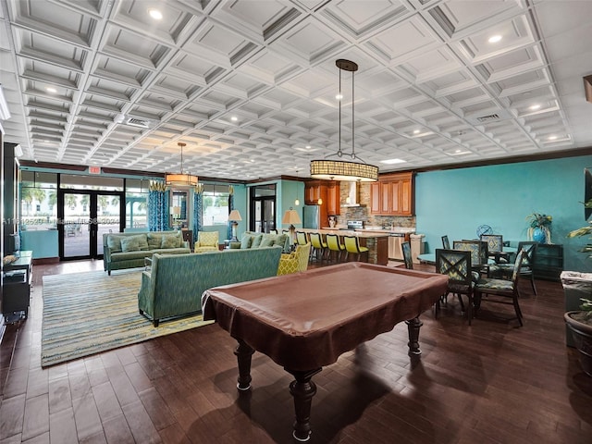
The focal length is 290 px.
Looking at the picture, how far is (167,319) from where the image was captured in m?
4.01

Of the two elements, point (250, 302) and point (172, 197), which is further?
point (172, 197)

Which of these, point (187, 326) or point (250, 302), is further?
point (187, 326)

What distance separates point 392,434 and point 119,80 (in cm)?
414

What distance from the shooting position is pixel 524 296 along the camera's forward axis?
5.28 meters

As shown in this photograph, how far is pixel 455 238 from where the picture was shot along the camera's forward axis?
8250mm

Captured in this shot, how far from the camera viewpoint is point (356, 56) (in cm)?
276

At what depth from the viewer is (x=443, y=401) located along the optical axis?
88.7 inches

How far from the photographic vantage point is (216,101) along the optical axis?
397 cm

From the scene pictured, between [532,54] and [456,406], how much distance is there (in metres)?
3.17

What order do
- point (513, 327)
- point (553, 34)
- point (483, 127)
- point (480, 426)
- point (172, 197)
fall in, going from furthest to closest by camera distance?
point (172, 197) > point (483, 127) > point (513, 327) > point (553, 34) > point (480, 426)

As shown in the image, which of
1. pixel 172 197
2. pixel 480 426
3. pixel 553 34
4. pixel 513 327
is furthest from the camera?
pixel 172 197

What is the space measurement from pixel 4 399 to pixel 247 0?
356 cm

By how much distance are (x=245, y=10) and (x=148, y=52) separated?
3.89 ft

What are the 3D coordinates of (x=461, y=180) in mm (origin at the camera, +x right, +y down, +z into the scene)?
(4573, -1140, 8086)

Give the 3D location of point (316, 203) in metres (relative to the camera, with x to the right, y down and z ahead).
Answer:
(0.82, -0.75, 11.52)

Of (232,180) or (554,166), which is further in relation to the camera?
(232,180)

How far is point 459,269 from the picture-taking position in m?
4.12

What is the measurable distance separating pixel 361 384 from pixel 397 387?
297mm

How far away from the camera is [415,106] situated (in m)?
4.10

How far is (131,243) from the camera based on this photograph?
7219 mm

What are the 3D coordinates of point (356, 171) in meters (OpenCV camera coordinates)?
(0.69, -0.57, 3.30)

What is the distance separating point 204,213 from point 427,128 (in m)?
9.23
